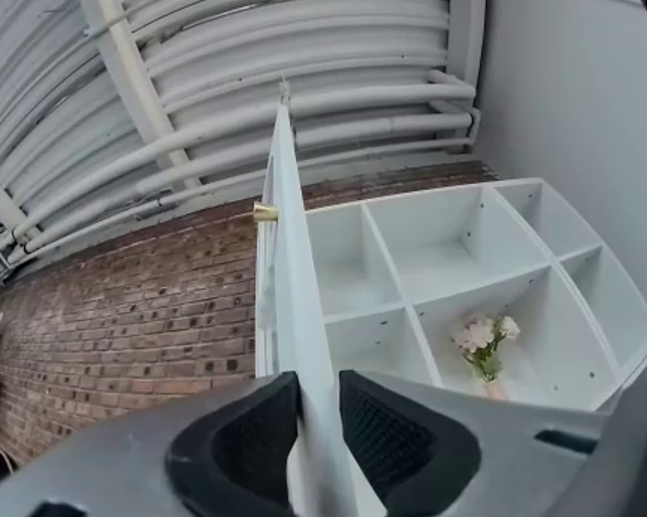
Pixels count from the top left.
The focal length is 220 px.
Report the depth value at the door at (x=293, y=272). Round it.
Looks like 0.14 m.
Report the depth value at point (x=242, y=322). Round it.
Looks like 0.75 m.
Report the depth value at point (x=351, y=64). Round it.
Looks like 1.08 m.
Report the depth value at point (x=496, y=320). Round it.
Looks like 0.44 m.
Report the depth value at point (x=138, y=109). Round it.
Looks like 0.87 m.
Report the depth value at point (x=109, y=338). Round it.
Looks like 0.74 m.
